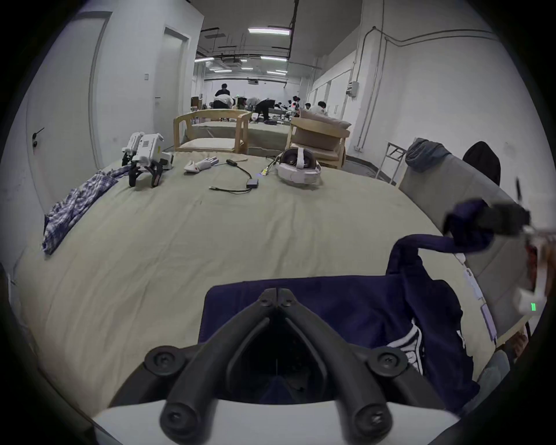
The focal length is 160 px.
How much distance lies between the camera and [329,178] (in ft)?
2.492

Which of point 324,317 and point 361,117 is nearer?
point 324,317

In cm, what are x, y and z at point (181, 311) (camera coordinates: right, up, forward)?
(-15.5, -14.1, 21.1)

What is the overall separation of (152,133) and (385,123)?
4428mm

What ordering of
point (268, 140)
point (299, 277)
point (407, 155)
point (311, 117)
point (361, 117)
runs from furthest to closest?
1. point (361, 117)
2. point (268, 140)
3. point (311, 117)
4. point (407, 155)
5. point (299, 277)

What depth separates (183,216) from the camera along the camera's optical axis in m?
0.387

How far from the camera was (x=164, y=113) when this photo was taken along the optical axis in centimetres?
197.2

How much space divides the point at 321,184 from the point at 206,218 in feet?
1.606

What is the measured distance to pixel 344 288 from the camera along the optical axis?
26.3 cm

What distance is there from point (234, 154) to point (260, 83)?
7.123 meters

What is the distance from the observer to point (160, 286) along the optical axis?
0.233 metres

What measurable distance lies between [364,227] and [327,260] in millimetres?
213

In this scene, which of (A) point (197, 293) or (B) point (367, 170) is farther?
(B) point (367, 170)

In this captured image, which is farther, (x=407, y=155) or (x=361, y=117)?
(x=361, y=117)

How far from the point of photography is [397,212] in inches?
23.95

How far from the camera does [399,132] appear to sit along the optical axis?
89.57 inches

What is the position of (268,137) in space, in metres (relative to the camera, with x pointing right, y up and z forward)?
(-0.113, 0.970, 1.699)

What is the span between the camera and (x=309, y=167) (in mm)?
686

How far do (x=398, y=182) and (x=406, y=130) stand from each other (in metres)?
2.323

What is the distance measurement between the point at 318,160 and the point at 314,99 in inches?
242.01

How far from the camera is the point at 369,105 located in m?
2.563

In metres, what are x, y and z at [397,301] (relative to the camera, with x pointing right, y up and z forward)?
(0.234, -0.153, 0.245)

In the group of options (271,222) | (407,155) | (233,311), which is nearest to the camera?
(233,311)
